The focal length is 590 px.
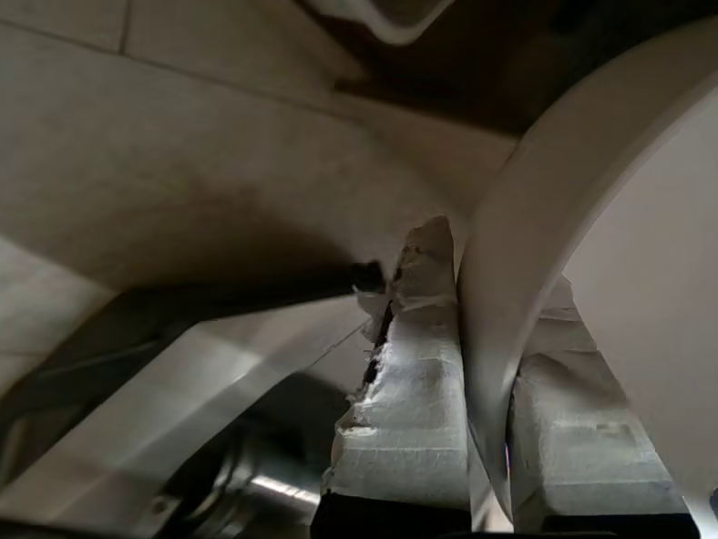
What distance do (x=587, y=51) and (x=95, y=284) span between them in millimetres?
556

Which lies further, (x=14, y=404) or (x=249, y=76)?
(x=249, y=76)

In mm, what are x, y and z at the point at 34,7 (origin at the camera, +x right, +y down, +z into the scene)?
(-298, -242, 583)

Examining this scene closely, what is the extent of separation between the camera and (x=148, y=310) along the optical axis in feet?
1.86

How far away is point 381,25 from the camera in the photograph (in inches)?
16.43

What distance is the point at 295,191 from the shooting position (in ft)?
2.40

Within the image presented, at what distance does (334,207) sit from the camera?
755 millimetres

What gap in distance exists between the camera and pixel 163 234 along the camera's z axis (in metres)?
0.69

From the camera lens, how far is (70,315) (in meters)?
0.69

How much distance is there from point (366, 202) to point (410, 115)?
10.65 inches

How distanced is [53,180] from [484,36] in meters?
0.45

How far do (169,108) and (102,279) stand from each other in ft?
0.66

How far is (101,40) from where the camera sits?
0.61 meters

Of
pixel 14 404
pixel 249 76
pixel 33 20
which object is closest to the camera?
pixel 14 404

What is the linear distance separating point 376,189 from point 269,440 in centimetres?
33.6

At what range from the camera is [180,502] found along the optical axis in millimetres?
582

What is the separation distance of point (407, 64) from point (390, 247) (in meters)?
0.29

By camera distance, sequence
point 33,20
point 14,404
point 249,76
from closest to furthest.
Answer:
point 14,404 → point 33,20 → point 249,76

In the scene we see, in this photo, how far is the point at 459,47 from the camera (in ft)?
1.81

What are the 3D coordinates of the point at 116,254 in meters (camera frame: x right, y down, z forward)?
(-0.264, -0.016, 0.682)

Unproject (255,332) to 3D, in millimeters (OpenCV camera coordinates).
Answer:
(-84, 52, 503)

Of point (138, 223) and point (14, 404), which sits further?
point (138, 223)

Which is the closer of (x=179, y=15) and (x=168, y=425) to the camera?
(x=168, y=425)
